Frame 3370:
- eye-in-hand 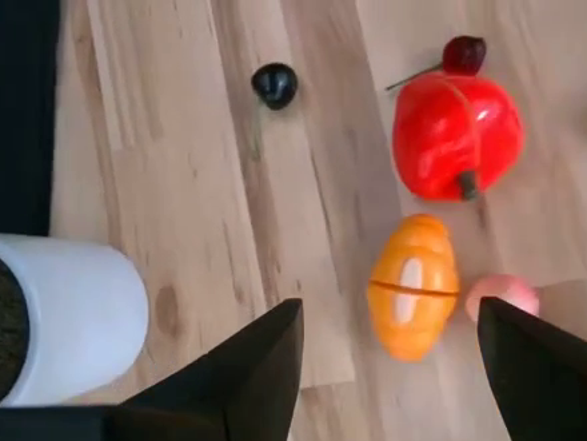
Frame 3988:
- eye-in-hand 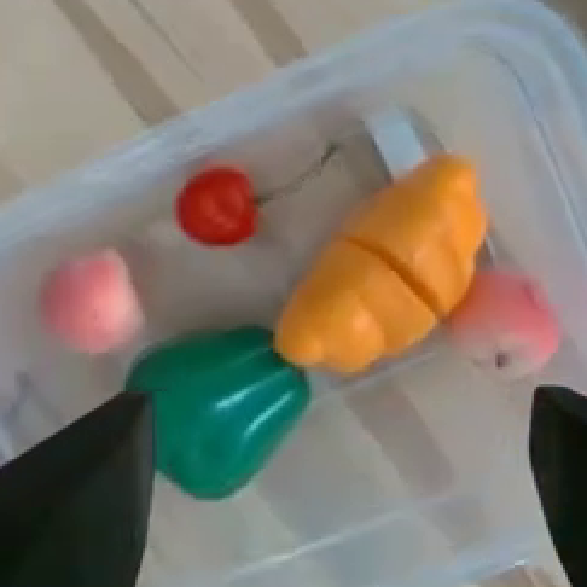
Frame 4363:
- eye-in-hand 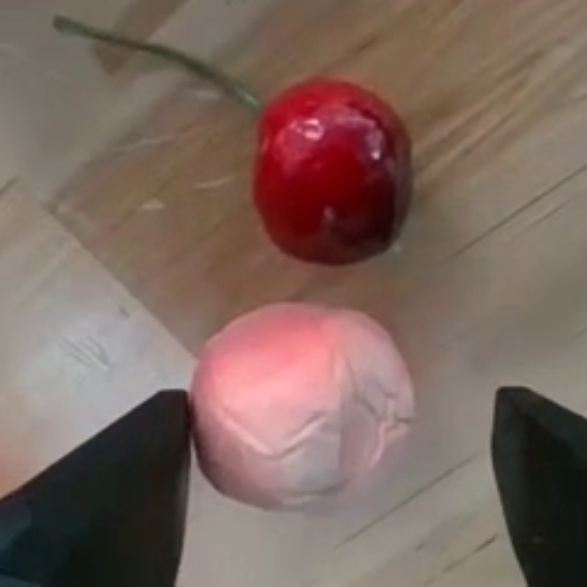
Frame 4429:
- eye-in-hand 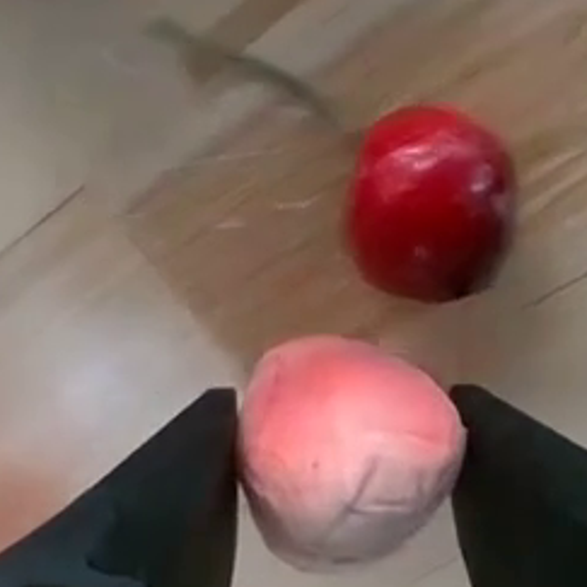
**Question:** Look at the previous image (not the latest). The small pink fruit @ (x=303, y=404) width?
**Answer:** Approximately 2.9 centimeters.

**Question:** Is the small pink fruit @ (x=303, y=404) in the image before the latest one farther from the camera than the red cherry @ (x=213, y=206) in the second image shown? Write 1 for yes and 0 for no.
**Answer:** 0

